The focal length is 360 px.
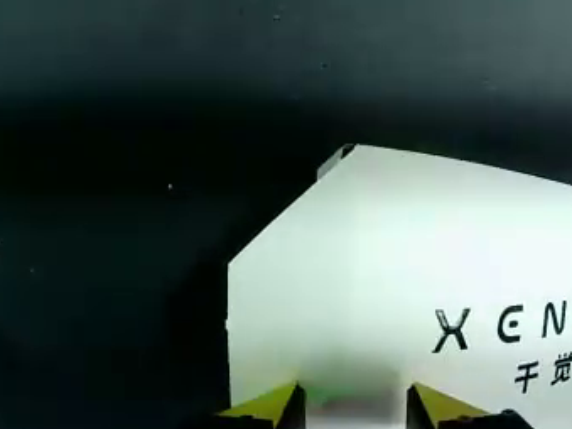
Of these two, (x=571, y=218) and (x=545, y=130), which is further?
(x=545, y=130)

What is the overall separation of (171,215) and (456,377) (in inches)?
5.22

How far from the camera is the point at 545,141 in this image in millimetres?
156

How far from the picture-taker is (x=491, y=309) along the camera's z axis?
0.118 meters

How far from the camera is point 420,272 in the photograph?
0.115 meters

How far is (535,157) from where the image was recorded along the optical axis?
15.6cm

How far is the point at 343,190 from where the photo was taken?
11.2cm

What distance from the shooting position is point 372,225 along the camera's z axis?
0.113 meters

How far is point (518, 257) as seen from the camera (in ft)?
0.388

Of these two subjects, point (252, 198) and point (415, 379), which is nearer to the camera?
point (415, 379)

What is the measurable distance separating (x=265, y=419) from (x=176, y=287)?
0.255ft

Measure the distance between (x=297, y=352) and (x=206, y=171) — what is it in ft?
0.260

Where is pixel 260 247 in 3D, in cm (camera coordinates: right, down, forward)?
(-0.8, 1.0, 11.3)

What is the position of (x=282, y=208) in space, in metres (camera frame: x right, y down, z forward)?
(-0.001, -0.002, 0.147)

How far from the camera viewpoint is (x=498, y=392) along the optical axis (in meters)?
0.119

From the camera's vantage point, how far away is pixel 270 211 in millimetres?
147

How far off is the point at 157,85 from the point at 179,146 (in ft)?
0.098

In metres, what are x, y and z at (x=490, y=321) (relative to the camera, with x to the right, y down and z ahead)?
(0.079, 0.041, 0.118)

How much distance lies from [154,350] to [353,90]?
14.3 cm

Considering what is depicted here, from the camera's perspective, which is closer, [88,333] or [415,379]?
[415,379]
